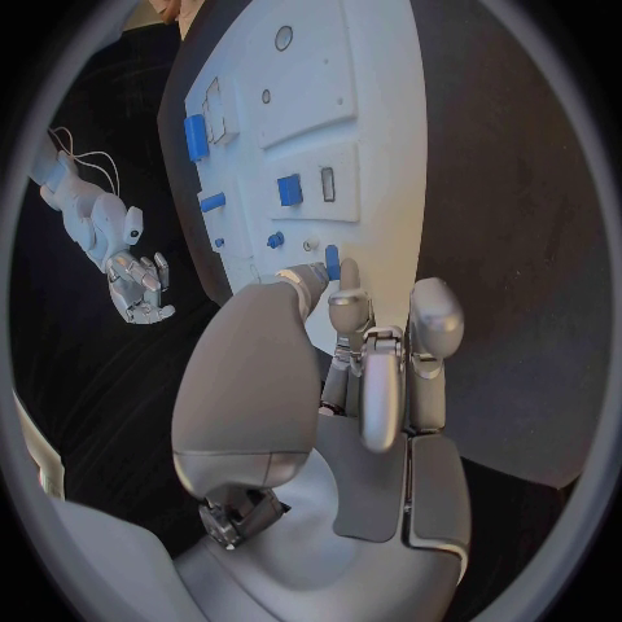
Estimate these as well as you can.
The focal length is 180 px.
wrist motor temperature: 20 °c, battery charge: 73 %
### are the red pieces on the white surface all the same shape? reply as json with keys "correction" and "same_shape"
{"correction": "the coloured pieces are blue, not red", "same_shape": false}

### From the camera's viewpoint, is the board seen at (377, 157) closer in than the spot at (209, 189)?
Yes

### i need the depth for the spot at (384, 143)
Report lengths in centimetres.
10.1 cm

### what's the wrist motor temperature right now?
the wrist motor is at 20 °c.

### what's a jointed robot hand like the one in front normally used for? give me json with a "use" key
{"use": "grasping and handling objects"}

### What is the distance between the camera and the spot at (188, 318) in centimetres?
104.3 cm

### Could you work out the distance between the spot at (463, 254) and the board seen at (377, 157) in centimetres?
8.8 cm

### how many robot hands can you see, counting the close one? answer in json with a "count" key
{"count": 2}

